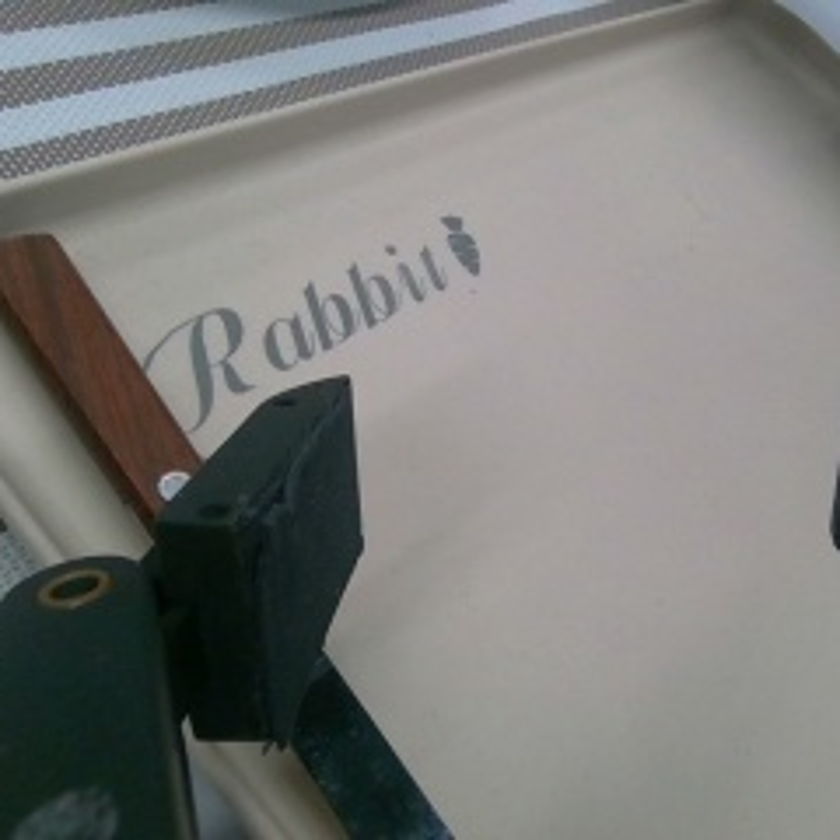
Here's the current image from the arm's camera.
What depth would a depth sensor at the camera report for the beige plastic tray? approximately 6.5 in
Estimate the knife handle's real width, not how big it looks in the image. approximately 0.6 in
